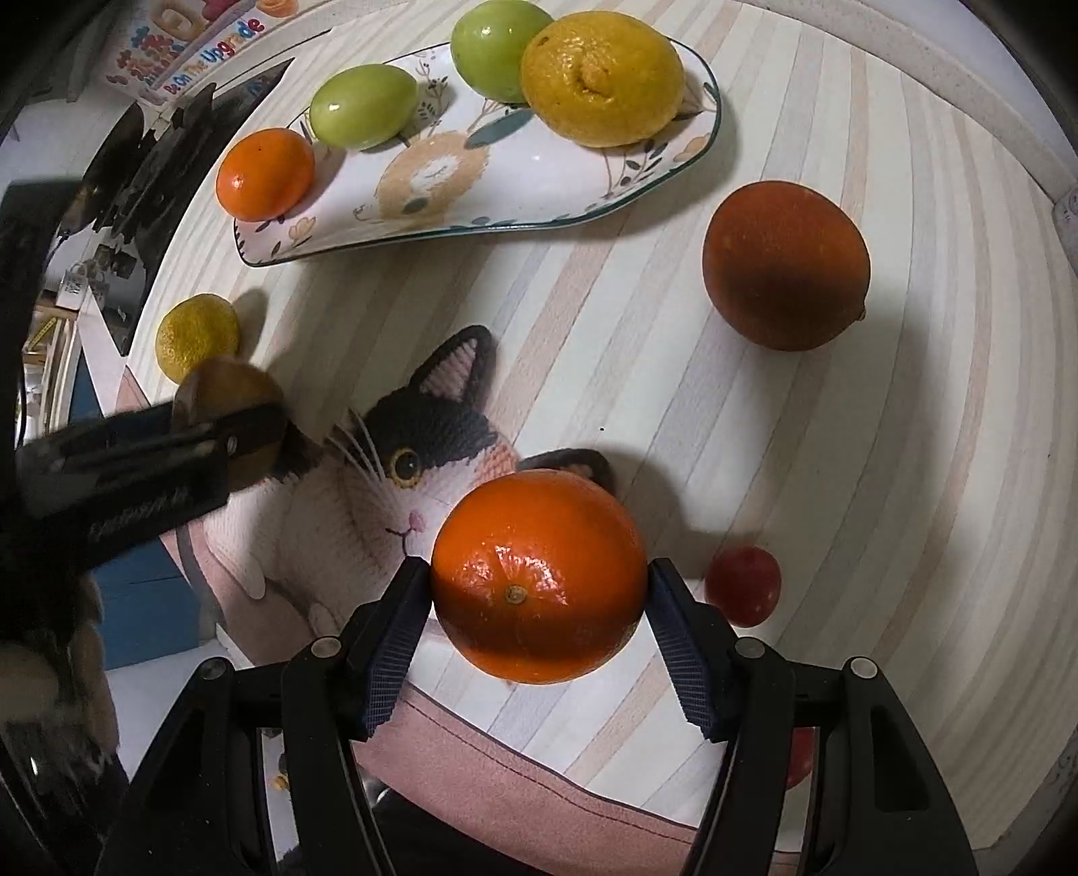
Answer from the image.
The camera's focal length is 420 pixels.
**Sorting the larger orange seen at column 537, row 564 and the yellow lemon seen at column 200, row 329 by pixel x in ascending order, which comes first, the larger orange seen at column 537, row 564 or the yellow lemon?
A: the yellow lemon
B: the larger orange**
A

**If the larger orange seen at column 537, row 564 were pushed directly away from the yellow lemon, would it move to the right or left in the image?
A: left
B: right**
B

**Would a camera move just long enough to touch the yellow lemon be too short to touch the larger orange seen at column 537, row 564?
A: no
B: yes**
A

